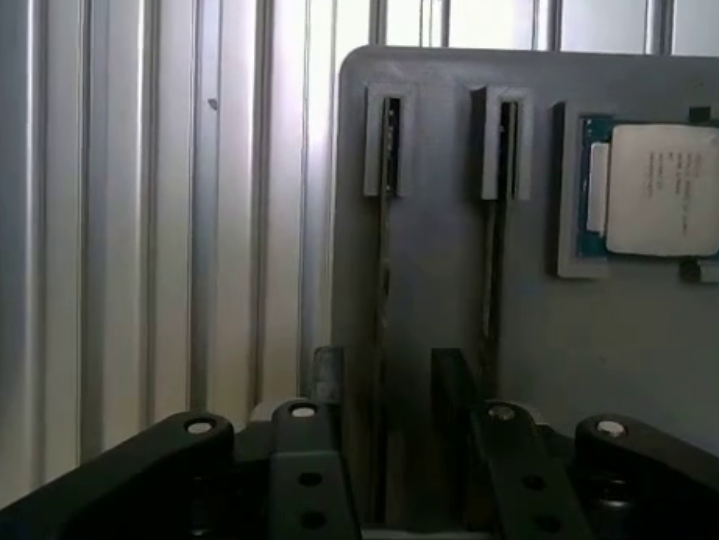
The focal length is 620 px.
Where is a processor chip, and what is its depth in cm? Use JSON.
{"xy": [665, 211], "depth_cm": 19.6}
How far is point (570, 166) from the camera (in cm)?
19.9
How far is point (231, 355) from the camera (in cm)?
22.3
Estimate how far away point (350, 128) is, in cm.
21.1
